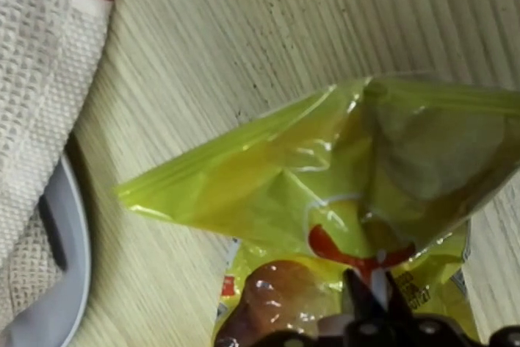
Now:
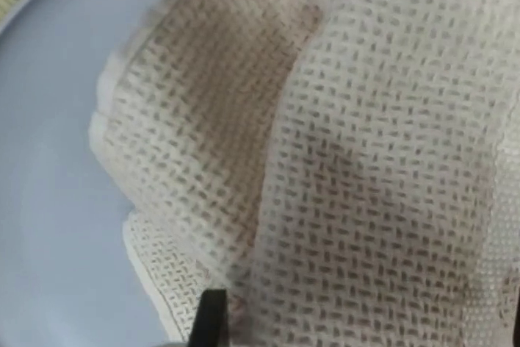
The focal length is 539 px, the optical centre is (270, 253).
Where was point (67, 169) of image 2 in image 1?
out of view
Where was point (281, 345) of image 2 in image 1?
out of view
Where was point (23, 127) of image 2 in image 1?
out of view
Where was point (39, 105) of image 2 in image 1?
out of view
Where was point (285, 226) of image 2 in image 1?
out of view
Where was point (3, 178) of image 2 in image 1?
out of view
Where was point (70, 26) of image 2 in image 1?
out of view
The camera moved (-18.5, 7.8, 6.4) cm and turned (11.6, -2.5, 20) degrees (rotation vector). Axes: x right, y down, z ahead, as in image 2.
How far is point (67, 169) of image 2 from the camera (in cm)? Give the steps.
Same point in image 1: out of view, so can't triangulate
Estimated depth ≈ 22.9 cm
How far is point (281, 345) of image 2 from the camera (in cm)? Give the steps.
Same point in image 1: out of view, so can't triangulate
Estimated depth ≈ 15.7 cm
